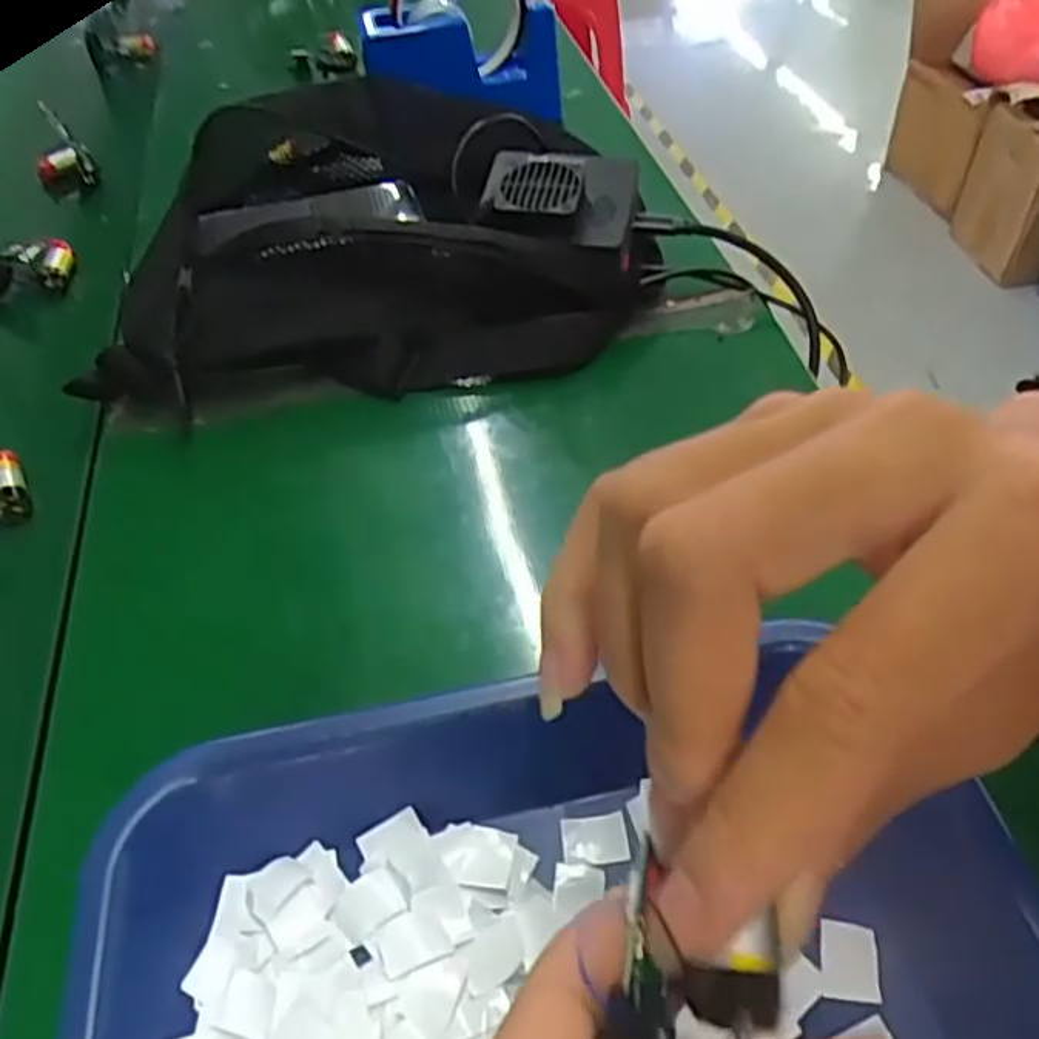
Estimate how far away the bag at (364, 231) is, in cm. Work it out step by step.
Edges: (118, 309), (658, 245)
Real size ≈ 29.4 cm
Size in the image = √((658 − 118)² + (309 − 245)²) = 544 px
Focal length ≈ 890 px
Distance = focal length × real size / size in the image = 890 × 29.4 / 544 = 48.1 cm
